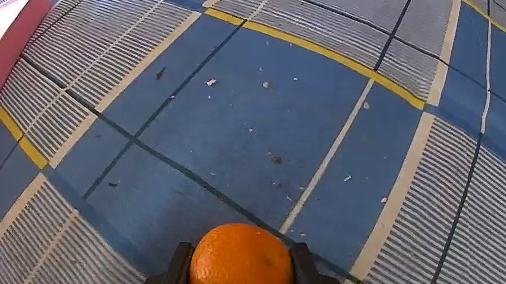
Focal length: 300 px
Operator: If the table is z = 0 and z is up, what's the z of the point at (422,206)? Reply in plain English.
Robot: Its height is 0.0 cm.
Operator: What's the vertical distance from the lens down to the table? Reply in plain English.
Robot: The camera is at 13.4 cm.
